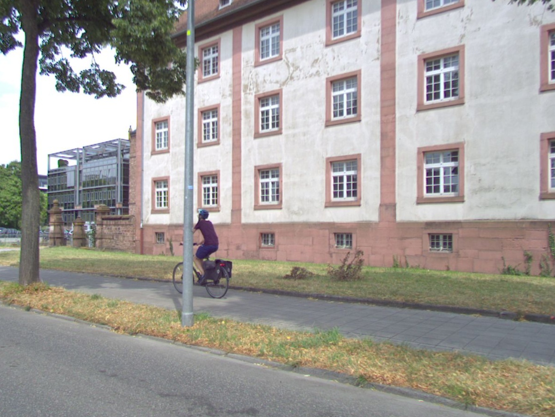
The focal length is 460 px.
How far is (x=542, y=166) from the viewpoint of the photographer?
15.7 metres

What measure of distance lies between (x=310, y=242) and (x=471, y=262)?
6258 mm

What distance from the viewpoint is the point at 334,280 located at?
11828 millimetres

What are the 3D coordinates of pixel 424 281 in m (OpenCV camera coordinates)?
(3.49, 1.71, 11.63)

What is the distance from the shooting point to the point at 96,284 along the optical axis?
11719 mm

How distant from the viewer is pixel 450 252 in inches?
668

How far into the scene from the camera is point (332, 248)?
19.5 meters

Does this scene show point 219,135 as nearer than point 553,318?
No

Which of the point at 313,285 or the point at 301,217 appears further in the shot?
the point at 301,217

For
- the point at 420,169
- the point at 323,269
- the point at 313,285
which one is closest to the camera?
the point at 313,285

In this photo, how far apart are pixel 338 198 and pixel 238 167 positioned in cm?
550

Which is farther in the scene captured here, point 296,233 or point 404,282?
point 296,233

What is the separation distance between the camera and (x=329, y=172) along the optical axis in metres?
19.9

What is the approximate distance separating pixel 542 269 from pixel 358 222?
20.4ft

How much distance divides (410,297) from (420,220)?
9.23m

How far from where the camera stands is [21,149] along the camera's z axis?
1034 centimetres

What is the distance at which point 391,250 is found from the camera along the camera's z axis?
714 inches

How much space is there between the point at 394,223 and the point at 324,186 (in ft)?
11.0

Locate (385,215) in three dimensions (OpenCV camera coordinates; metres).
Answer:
(4.07, 0.28, 18.32)

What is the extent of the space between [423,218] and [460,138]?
2.94 m

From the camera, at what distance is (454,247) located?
16.9 m

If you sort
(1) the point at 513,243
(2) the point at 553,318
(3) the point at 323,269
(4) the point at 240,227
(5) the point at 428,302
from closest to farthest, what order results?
(2) the point at 553,318, (5) the point at 428,302, (3) the point at 323,269, (1) the point at 513,243, (4) the point at 240,227

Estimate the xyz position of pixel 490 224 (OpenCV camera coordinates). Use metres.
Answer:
(6.99, 0.54, 16.35)
